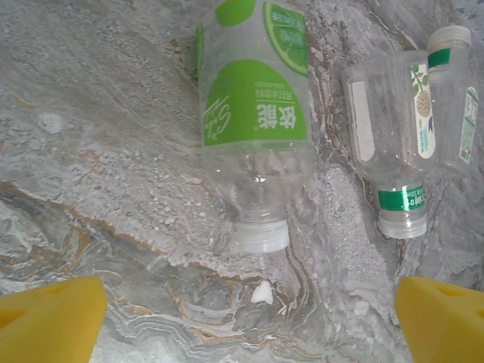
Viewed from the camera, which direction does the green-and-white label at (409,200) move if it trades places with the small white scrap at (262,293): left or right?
left

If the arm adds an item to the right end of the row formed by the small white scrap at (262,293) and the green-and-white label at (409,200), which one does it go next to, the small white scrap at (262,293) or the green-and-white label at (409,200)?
the green-and-white label

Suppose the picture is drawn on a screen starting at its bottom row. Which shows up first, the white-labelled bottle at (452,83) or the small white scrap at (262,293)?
the small white scrap

